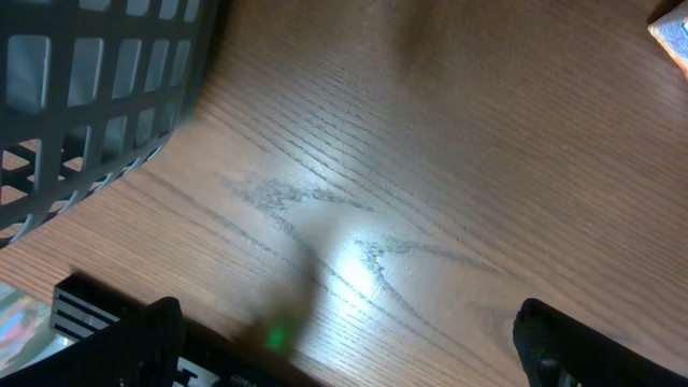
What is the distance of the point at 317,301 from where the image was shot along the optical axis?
30.0 centimetres

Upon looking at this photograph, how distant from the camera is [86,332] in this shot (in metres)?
0.337

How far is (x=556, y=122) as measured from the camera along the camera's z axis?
220 mm

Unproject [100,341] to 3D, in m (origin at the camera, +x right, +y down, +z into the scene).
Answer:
(-0.049, 0.029, 0.069)

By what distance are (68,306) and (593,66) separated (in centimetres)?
46.8

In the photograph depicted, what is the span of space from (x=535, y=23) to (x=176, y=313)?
0.233 m

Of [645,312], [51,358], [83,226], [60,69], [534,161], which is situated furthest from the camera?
[83,226]

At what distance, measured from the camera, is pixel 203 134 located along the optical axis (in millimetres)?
263

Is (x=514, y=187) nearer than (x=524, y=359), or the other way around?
(x=524, y=359)

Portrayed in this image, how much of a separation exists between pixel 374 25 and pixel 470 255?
0.175m

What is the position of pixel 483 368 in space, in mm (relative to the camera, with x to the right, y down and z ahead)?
(116, 148, 295)

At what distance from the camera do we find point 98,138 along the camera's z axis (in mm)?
150

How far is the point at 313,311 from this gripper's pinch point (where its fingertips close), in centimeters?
22.1

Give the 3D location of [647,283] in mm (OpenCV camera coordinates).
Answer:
(214, 63, 246)

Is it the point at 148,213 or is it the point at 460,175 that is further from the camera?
the point at 148,213

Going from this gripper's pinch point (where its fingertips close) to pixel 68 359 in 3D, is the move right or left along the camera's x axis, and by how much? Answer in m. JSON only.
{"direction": "left", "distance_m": 0.049}

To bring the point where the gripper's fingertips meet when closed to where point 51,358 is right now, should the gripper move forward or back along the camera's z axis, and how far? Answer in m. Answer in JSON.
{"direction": "back", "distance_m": 0.033}

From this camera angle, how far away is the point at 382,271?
27.8cm

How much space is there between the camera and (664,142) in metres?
0.213

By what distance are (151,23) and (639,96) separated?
0.878ft

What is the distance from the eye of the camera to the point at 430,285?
0.276 metres

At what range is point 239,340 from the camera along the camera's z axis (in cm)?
33.1

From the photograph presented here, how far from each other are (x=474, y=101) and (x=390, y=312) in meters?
0.177

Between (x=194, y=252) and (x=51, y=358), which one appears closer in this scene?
(x=51, y=358)

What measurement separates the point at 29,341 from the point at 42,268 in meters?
0.110

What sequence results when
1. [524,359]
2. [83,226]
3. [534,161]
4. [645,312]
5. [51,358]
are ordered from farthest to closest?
[83,226] > [645,312] > [534,161] > [524,359] > [51,358]

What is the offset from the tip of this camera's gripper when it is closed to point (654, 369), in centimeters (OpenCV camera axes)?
(5.3, -0.4, -3.6)
